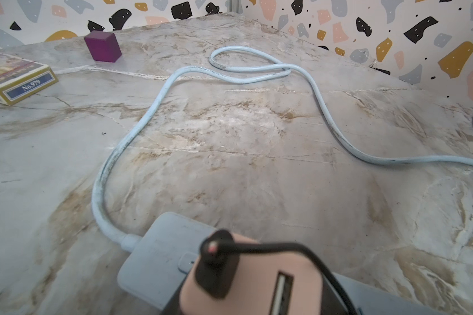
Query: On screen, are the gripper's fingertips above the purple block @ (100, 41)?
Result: no
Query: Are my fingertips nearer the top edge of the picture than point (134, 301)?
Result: yes
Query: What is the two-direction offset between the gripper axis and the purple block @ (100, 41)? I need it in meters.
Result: left by 0.213 m, up by 0.109 m
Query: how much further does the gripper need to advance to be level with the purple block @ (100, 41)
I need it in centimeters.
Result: 24.3 cm
